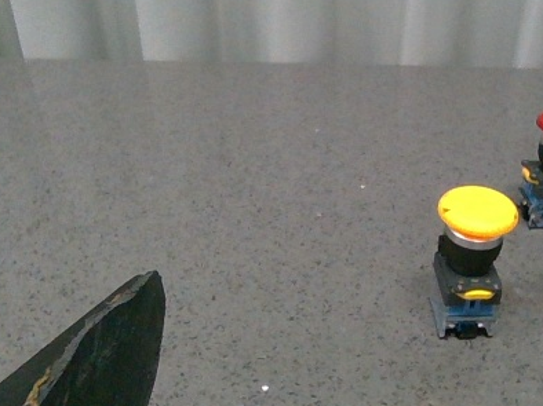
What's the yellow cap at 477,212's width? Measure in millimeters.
38 mm

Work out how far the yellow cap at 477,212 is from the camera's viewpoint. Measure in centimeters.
26.6 cm

